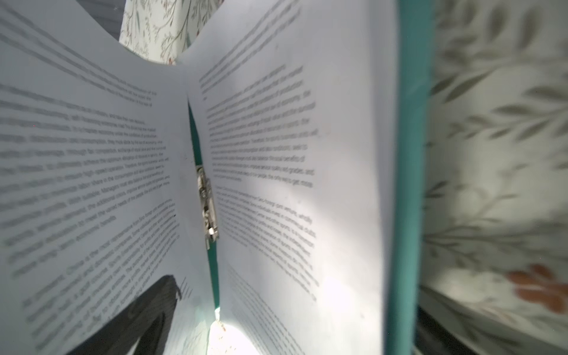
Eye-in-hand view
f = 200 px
Relative to the end effector, the metal clip at <214, 238> falls on the left.
The forward offset of the metal clip at <214, 238> from the gripper's fingertips along the tool axis is 12cm.
